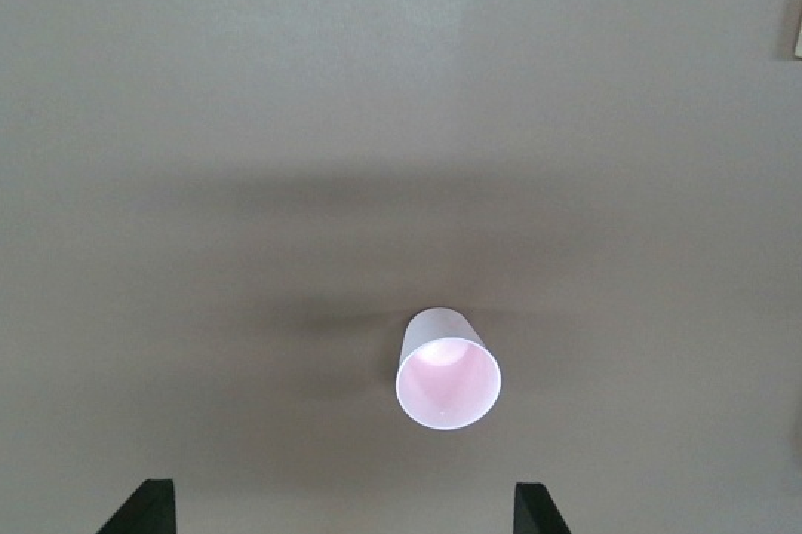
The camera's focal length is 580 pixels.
Find the left/right offset of the pink cup at pixel (449, 376) relative to the tips of the gripper. Measure in centimetres.
right: 6.5 cm
How far forward must the end effector still travel before its fingertips come level with the pink cup at pixel (449, 376)? Measure in centimetres.
~31.3 cm
